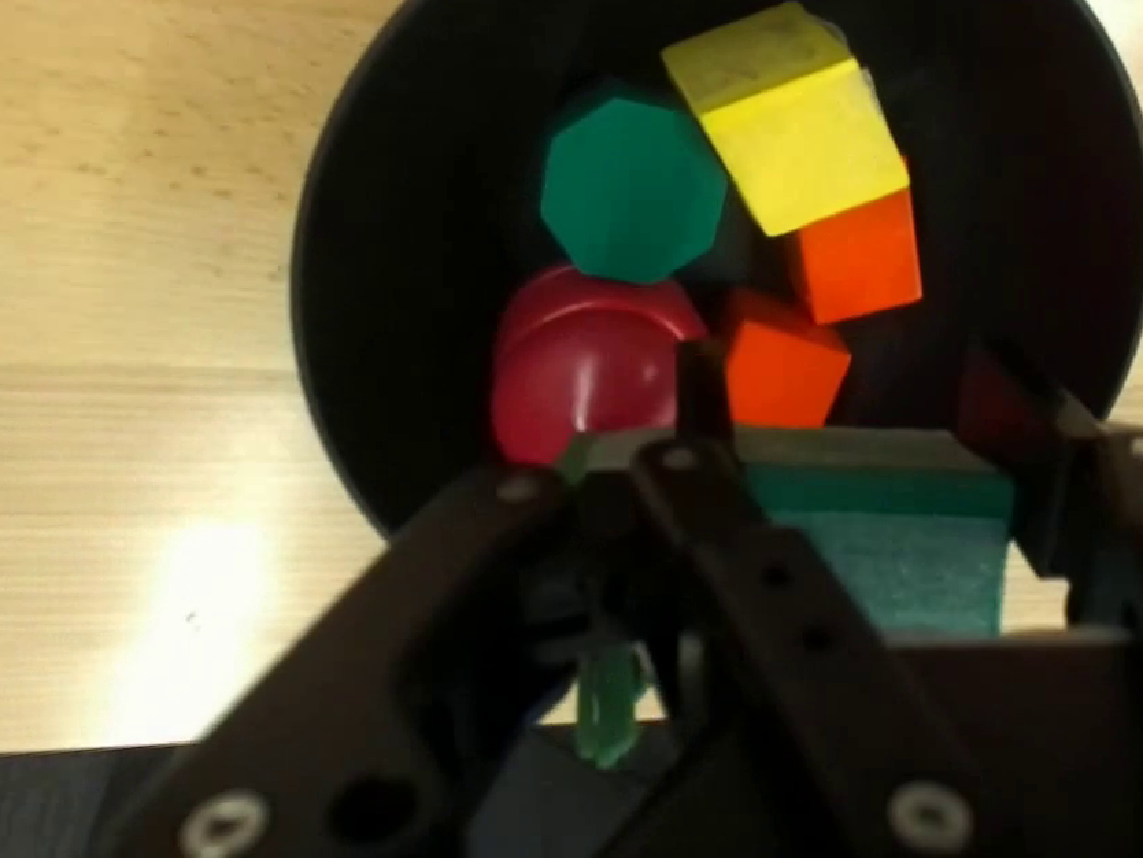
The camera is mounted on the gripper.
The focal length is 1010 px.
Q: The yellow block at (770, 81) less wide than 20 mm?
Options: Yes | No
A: No
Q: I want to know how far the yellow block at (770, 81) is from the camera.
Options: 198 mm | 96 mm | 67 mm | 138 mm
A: 198 mm
